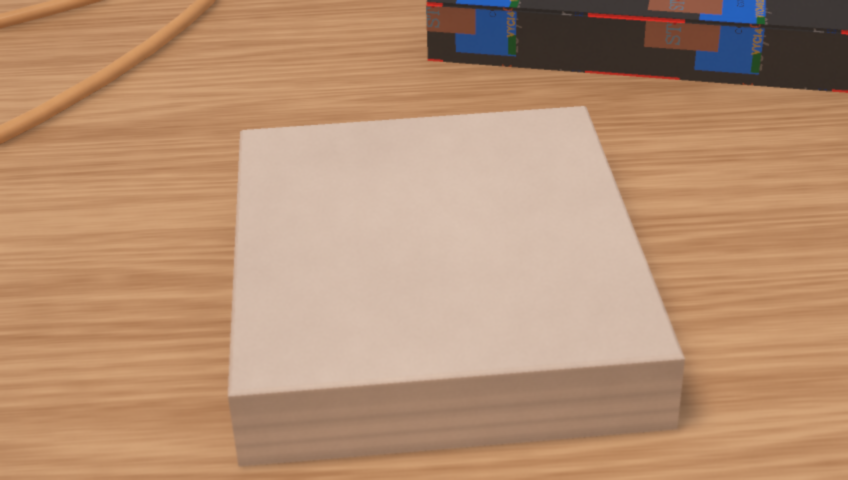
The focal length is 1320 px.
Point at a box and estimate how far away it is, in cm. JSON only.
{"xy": [440, 290], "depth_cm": 29.9}
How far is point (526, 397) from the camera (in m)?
0.280
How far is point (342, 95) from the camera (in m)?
0.420
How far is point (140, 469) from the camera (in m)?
0.285
